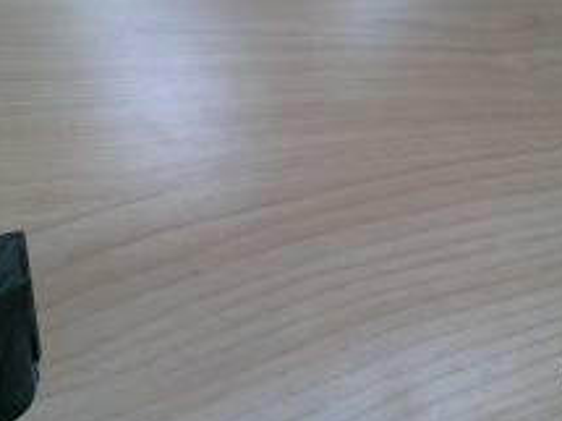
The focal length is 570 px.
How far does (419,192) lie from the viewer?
0.19 meters

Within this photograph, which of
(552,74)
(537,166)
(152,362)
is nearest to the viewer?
(152,362)

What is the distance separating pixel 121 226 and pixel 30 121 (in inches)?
2.04

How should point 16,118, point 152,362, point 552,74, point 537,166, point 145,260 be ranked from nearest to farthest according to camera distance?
1. point 152,362
2. point 145,260
3. point 16,118
4. point 537,166
5. point 552,74

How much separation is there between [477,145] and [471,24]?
10.3cm

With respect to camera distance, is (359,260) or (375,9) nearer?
(359,260)

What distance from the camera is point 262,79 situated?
0.711 ft

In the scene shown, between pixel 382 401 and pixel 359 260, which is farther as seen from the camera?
pixel 359 260

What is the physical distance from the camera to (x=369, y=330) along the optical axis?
144 mm

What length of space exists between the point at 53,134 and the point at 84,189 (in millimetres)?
26

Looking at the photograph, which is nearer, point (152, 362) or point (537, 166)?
point (152, 362)

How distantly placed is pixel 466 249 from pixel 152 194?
0.10 meters

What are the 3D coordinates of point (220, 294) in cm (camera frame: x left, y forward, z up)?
(1.5, 14.2, -2.1)

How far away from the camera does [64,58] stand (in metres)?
0.20

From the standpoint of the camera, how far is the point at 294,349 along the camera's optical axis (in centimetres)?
13.5

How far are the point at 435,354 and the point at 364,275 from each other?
0.03m

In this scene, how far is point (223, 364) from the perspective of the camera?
0.421 feet

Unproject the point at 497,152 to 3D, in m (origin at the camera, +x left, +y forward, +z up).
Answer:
(-0.079, 0.214, 0.021)

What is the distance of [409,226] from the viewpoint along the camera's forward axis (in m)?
0.17

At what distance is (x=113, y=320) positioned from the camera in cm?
13.0

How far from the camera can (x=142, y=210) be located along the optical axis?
0.515ft

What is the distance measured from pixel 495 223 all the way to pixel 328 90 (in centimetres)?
8.0

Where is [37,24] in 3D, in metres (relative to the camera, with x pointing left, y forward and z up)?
(0.092, 0.213, 0.070)
